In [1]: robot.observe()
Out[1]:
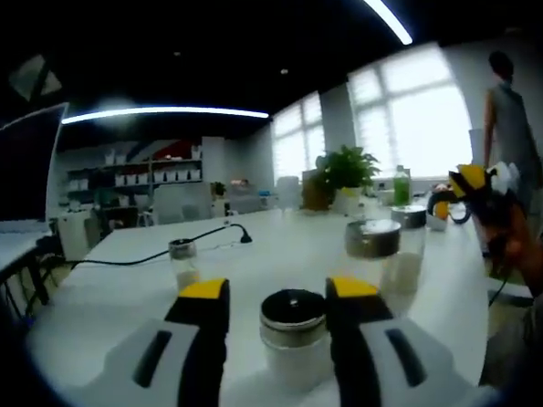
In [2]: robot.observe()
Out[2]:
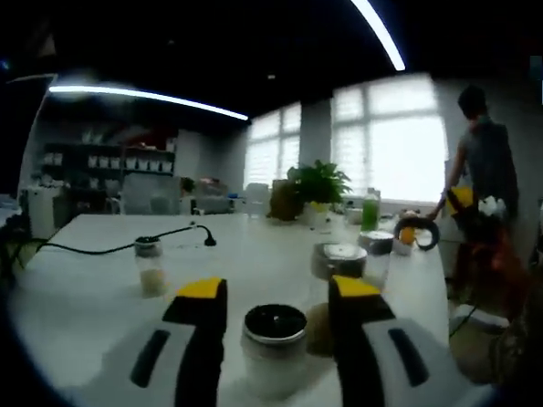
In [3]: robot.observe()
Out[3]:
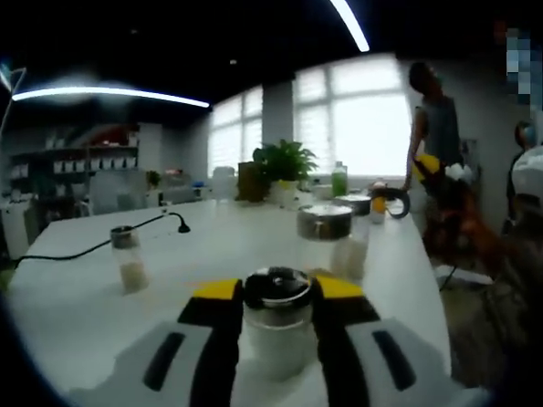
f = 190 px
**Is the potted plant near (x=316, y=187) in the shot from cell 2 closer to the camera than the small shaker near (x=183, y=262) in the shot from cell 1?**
No.

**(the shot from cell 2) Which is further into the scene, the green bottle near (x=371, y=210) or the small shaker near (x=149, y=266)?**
The green bottle.

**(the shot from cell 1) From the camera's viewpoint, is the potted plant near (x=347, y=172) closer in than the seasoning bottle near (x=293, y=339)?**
No.

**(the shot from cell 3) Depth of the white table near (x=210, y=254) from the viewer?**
36.6 centimetres.

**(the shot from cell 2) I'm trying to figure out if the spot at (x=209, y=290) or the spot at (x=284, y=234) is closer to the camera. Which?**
The spot at (x=209, y=290).

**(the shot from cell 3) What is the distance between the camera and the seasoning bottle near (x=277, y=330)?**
10.0 centimetres.

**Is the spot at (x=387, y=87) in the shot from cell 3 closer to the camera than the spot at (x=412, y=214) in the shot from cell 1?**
No.

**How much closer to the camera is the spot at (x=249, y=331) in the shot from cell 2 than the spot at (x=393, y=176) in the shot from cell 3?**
192.5 centimetres.

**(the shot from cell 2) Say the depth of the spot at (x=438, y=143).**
155.9 centimetres.

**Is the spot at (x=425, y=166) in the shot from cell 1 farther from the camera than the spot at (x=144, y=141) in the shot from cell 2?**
No.

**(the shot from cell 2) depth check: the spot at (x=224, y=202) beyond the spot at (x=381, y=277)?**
Yes.

